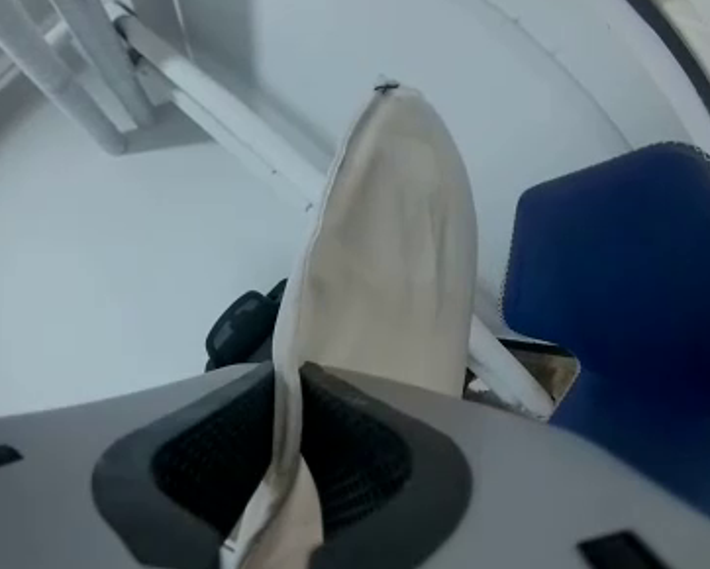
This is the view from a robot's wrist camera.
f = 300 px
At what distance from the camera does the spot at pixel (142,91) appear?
80.6 centimetres.

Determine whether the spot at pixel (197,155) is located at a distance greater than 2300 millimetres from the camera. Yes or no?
No.

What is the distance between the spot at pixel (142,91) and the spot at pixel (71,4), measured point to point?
50.7 centimetres.

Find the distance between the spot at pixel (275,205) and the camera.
115.9 centimetres.

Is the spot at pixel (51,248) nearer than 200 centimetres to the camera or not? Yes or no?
Yes.

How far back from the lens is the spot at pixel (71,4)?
31.4 centimetres.

